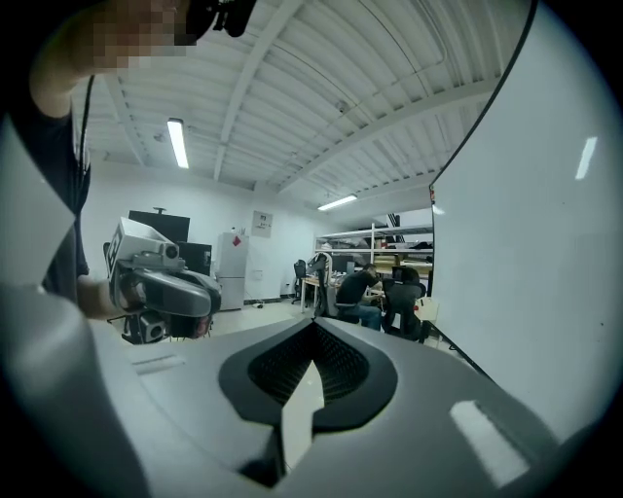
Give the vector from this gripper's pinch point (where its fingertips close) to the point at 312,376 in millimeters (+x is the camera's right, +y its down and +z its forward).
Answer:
(15, 1306, 1163)

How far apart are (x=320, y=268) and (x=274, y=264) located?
1.875 meters

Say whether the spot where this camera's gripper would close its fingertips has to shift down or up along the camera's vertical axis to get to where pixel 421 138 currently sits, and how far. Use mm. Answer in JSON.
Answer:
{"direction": "up", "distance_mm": 1526}

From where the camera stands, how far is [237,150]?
2107 millimetres

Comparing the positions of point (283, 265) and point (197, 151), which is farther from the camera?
point (283, 265)

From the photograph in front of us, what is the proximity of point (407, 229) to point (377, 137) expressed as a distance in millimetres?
1646

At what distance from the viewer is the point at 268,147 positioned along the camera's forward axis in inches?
81.71

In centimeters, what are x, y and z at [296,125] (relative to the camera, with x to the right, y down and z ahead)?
(-20.8, -161.0, 163.0)

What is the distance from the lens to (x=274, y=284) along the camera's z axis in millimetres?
3447

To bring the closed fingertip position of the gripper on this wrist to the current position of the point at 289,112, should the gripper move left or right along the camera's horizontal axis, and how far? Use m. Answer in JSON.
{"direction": "left", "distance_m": 0.265}

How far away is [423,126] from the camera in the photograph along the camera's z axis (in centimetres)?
126.2

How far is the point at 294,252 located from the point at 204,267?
2483mm

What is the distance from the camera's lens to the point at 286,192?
3.636 meters

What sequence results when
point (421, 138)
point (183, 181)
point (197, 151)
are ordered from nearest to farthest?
1. point (421, 138)
2. point (197, 151)
3. point (183, 181)

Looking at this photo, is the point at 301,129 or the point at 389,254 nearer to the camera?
the point at 301,129

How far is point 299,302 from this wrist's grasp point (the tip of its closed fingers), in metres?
3.689

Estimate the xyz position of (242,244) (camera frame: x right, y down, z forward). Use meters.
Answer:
(-1.319, -0.061, 2.674)

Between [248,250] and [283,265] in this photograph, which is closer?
[248,250]

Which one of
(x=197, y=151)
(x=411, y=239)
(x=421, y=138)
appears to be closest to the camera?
(x=421, y=138)

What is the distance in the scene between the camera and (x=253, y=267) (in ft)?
10.185

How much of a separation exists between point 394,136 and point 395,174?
0.995 meters

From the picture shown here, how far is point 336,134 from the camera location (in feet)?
5.715

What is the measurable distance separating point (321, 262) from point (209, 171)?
3.120m

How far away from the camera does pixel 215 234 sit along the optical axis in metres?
2.786

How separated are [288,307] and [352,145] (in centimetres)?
323.3

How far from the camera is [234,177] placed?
3.016m

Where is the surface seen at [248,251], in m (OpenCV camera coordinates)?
(-1.360, 0.078, 3.035)
